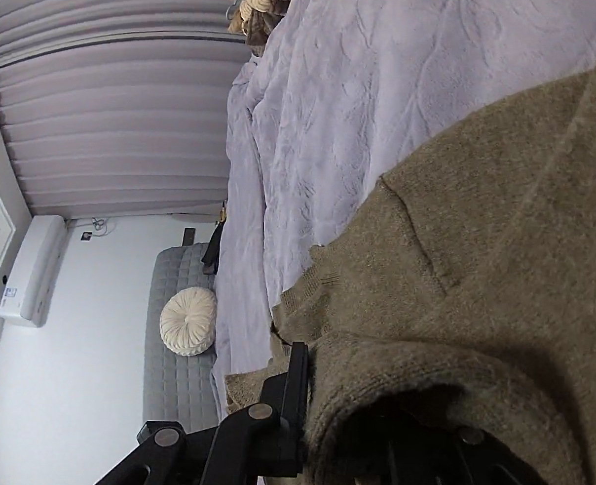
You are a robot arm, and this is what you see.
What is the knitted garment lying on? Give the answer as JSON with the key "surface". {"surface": "a bed with a soft lilac blanket"}
I'm trying to figure out if the sweater at (543, 234) or the round cream cushion at (187, 323) is closer to the camera. Which? the sweater
What's the distance from my viewpoint to the surface at (100, 381)? [cm] 140.1 centimeters
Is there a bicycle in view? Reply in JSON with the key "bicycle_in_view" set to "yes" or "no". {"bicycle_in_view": "no"}
Range to the surface at (495, 186)? [cm] 7.1 centimeters
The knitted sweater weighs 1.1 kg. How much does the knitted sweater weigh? 1.1 kg
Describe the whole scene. The view is turned sideways and shows a bedroom, with a brownish-green knitted sweater spread on a soft lilac blanket. A black gripper reaches in from the bottom edge and is in contact with the sweater. Behind it are a round cream cushion against a grey quilted headboard, a white wall with an air conditioner, and pale curtains.
